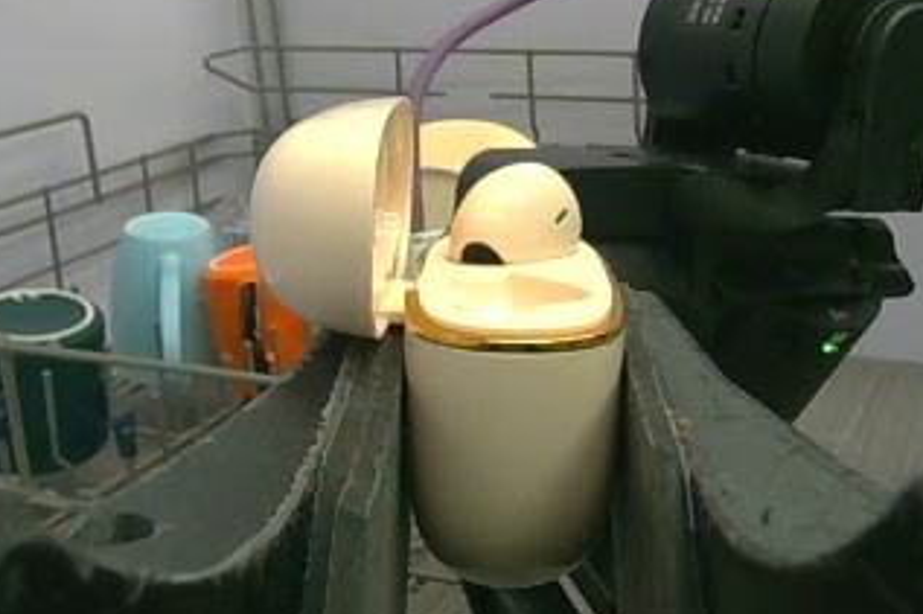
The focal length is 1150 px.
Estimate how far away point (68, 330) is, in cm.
66.7
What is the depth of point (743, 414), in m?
0.10
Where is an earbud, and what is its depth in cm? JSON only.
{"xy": [519, 216], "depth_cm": 12.7}
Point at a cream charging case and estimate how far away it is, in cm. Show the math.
Position in the image: (513, 341)
Edge pixels: (334, 108), (596, 534)
Apparent span = sqrt((596 - 334)**2 + (534 - 108)**2) = 500 px
Actual span ~ 4.9 cm
Distance = focal length * actual span / apparent span = 1150 * 4.9 / 500 = 11.3 cm
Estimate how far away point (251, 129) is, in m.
1.06
